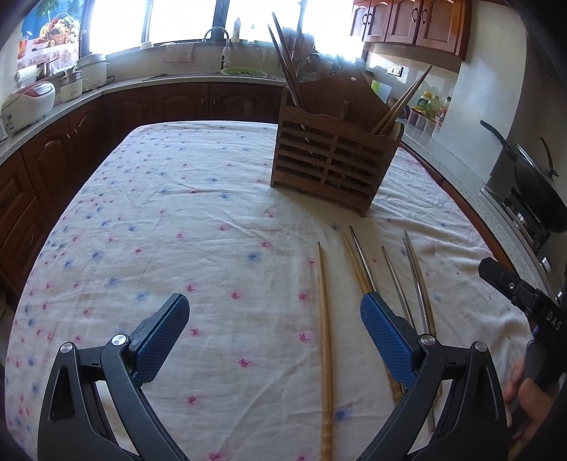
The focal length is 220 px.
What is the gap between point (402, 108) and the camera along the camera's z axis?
0.700 feet

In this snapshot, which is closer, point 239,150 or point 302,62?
point 239,150

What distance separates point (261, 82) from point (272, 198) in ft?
3.501

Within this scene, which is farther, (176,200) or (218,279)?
(176,200)

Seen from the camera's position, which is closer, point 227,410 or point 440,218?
point 227,410

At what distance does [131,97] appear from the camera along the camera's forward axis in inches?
35.34

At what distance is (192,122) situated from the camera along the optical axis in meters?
0.446

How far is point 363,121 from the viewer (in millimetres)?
252

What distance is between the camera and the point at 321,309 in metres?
0.176

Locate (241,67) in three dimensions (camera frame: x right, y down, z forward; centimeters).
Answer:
(-23.6, -123.0, 127.8)

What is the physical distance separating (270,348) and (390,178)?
0.395 meters

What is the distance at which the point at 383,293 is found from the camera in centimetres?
19.6

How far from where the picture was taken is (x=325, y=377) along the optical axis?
134mm

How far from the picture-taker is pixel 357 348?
153 millimetres

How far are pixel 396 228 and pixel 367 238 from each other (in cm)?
6.8

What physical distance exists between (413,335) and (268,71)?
179.3 cm

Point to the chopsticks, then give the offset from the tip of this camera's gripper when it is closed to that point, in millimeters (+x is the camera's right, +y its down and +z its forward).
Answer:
(325, 348), offset (41, 55, 21)

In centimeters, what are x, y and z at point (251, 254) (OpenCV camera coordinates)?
(-2.0, 2.1, 20.9)
